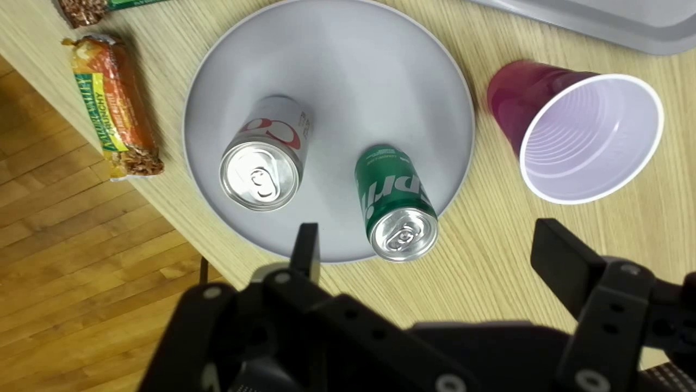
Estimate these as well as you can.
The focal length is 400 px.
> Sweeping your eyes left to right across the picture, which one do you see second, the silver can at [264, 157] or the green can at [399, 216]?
The green can.
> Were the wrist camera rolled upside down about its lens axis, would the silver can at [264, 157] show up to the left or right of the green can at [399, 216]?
Right.
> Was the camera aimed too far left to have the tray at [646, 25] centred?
Yes.
